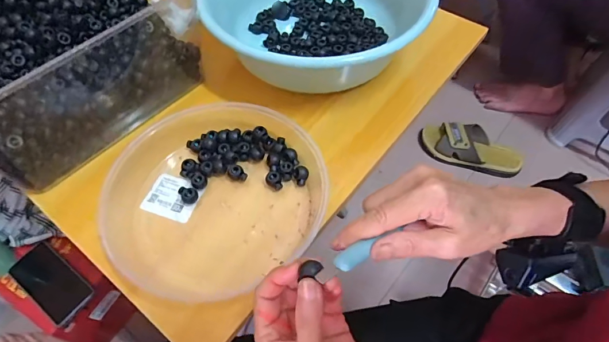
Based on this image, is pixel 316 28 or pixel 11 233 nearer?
pixel 316 28

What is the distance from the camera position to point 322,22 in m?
0.593

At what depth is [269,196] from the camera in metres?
0.439

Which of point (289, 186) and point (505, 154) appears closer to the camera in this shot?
point (289, 186)

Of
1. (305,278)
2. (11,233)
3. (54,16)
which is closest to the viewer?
(305,278)

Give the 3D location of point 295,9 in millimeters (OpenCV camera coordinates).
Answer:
(-15, -257, 619)

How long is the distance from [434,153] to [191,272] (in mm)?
848

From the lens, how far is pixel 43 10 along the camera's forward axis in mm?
478

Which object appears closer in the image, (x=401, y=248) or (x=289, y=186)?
(x=401, y=248)

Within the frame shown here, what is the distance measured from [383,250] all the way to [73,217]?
0.350 meters

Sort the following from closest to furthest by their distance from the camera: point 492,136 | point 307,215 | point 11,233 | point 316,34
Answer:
point 307,215 → point 316,34 → point 11,233 → point 492,136

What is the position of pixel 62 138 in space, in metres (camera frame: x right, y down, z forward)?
(-0.263, -0.036, 0.422)

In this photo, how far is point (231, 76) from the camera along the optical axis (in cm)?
52.8

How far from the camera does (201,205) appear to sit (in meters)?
0.437

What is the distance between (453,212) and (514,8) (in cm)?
85.3

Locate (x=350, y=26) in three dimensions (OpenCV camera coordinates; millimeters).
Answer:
(68, -217, 584)

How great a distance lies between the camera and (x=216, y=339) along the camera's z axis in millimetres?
360

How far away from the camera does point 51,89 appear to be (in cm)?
44.5

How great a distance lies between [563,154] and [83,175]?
3.876 ft

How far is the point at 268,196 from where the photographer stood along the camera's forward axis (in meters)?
0.439

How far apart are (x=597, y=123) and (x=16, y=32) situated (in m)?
1.229

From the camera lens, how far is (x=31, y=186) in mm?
435

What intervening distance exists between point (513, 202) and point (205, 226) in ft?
0.974
